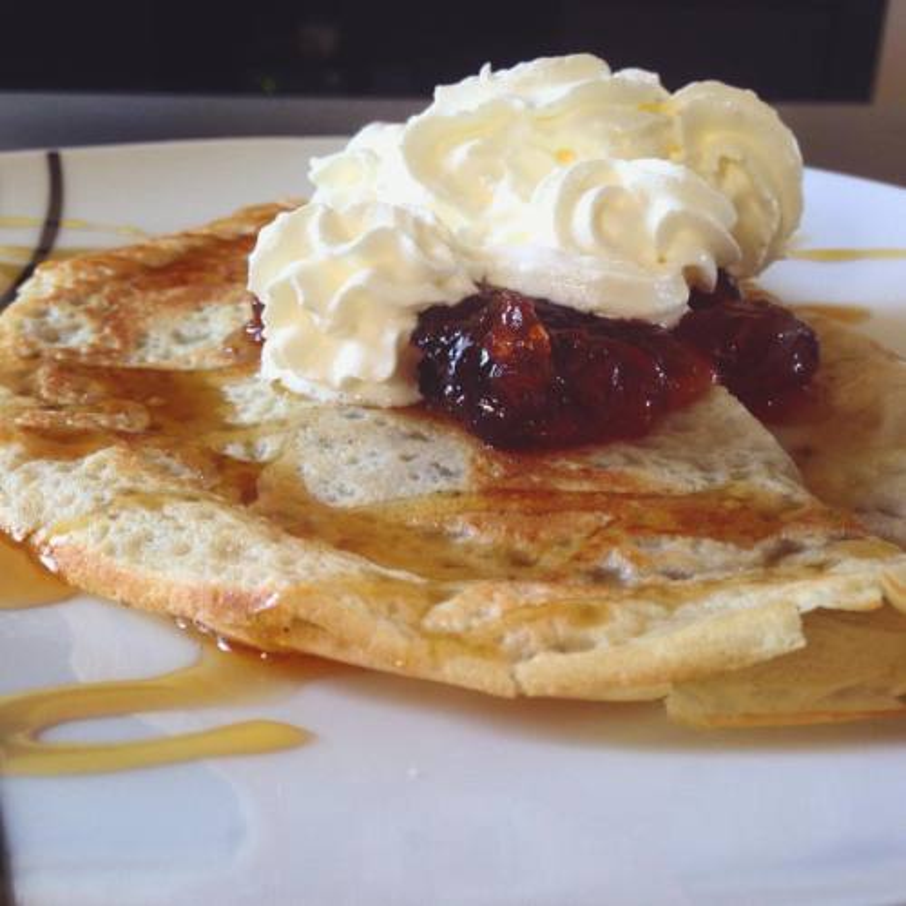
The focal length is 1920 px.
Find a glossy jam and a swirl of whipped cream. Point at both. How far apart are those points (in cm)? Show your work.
Glossy jam: at (602, 365), depth ≈ 26.8 cm
Swirl of whipped cream: at (528, 212), depth ≈ 28.9 cm
Difference in the image plane ≈ 2.6 cm
Depth difference = 28.9 − 26.8 = 2.1 cm
Straight-line distance = √(difference in the image plane² + depth difference²) = √(2.6² + 2.1²) = 3.3 cm
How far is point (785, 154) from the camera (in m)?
0.311
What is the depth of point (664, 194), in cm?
28.7
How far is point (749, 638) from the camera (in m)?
0.222
